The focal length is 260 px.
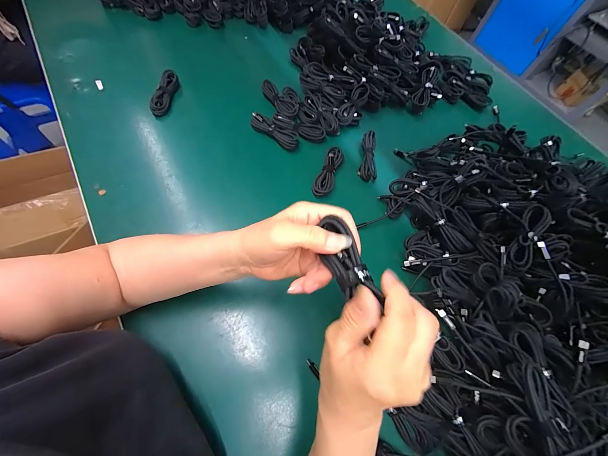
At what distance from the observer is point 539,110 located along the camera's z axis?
630 mm

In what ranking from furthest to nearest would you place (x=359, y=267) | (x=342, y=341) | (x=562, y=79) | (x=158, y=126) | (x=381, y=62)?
(x=562, y=79)
(x=381, y=62)
(x=158, y=126)
(x=359, y=267)
(x=342, y=341)

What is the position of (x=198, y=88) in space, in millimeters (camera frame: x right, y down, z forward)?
(-249, -330, 625)

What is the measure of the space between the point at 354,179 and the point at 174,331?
396 millimetres

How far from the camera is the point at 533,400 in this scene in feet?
0.883

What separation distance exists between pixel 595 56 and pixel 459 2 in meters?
0.934

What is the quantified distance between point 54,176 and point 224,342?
3.383ft

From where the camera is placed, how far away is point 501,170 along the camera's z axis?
1.455 feet

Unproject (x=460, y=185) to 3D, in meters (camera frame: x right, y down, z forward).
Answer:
(0.252, -0.069, 0.425)

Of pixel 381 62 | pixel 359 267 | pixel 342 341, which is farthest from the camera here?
pixel 381 62

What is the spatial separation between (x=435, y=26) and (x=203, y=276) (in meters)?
0.912

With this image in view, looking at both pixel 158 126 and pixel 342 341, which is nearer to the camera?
pixel 342 341

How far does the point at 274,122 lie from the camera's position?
537 mm

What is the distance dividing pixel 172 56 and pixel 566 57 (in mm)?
2289

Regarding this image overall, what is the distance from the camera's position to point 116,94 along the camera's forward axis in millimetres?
544

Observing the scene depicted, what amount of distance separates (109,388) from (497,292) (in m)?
0.424

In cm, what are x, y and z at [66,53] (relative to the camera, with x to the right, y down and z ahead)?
(-51.7, -37.9, 57.5)

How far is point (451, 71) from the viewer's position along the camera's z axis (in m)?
0.660

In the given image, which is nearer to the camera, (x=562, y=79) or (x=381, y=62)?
(x=381, y=62)

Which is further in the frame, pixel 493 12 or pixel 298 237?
pixel 493 12

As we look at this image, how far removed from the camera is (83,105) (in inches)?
20.75

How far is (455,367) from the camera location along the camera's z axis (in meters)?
0.346

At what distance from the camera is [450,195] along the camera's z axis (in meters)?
0.434
